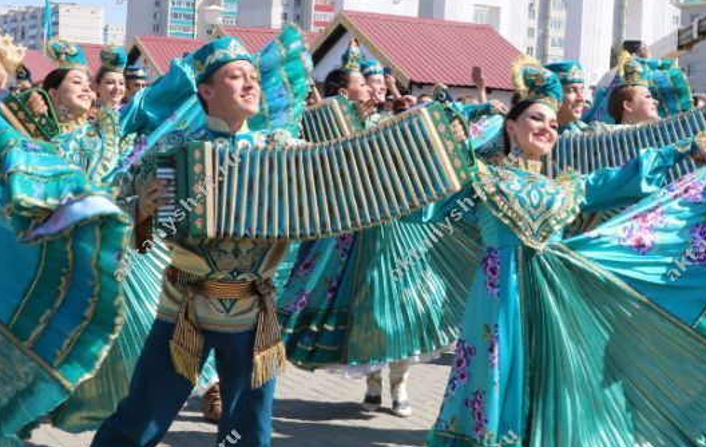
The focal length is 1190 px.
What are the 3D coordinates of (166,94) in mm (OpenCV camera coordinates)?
(-781, -540, 4973)

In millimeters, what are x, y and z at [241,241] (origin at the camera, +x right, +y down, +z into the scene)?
(-363, 58, 3868)

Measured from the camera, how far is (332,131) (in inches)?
229

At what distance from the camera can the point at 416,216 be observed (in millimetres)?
6232

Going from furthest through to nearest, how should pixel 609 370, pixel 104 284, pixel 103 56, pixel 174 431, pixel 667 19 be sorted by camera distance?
pixel 667 19 > pixel 103 56 > pixel 174 431 > pixel 609 370 > pixel 104 284

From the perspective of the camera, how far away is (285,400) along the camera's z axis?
22.8 ft

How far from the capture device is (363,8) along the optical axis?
24.3 metres

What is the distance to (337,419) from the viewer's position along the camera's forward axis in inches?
258

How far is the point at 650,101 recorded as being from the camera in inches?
253

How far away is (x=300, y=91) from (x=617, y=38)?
703 inches

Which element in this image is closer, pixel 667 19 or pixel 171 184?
pixel 171 184

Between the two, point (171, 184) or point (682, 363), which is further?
point (682, 363)

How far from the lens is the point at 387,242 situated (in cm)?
638

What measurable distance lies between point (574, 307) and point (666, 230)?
2.05 feet

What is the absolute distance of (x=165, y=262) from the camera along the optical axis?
535 centimetres

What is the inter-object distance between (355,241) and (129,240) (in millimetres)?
2921

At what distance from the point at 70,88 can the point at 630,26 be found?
52.6ft

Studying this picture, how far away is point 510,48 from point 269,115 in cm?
1788

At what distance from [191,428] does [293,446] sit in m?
0.58

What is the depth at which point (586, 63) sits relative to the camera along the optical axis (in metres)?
19.0

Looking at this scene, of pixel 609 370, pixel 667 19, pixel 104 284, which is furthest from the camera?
pixel 667 19

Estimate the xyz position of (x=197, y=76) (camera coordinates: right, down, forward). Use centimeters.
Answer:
(-53, -50, 402)

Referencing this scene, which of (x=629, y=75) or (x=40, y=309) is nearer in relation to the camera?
(x=40, y=309)
